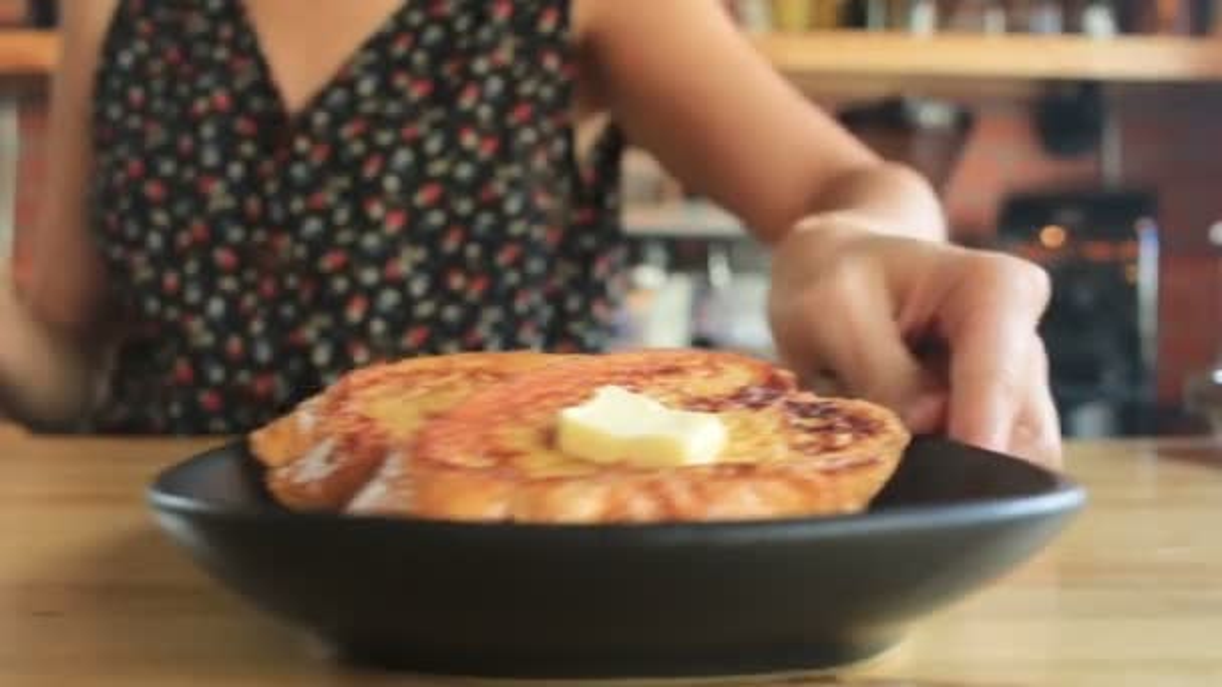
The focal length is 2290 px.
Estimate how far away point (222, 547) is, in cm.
55.3
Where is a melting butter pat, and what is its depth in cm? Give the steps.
Position in the image: (638, 432)
Endpoints: (559, 422), (724, 440)
Span in pixels = √((724 − 559)² + (440 − 422)²) = 166 px
Actual span ≈ 4.2 cm
Depth = focal length × actual span / span in pixels = 2290 × 4.2 / 166 = 57.9 cm
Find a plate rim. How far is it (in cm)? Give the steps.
Position in the image: (772, 527)
Endpoints: (145, 495), (1086, 503)
Span in pixels = √((1086 − 145)² + (503 − 495)²) = 941 px
Actual span ≈ 22.4 cm
Depth = focal length × actual span / span in pixels = 2290 × 22.4 / 941 = 54.5 cm
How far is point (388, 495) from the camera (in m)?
0.562
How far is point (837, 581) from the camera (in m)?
0.532
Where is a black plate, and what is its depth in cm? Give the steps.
Position in the image: (618, 577)
Endpoints: (208, 569), (1060, 529)
Span in pixels = √((1060 − 208)² + (569 − 529)²) = 853 px
Actual span ≈ 20.0 cm
Depth = focal length × actual span / span in pixels = 2290 × 20.0 / 853 = 53.7 cm
